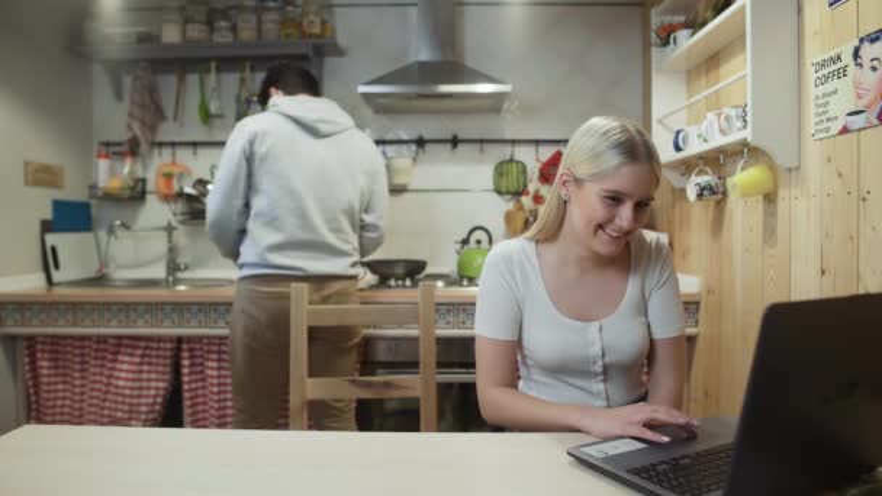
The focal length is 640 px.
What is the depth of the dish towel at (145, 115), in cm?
275.0
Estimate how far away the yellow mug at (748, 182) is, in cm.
158.0
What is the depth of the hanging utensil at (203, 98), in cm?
276.2
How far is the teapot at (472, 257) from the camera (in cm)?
249.2
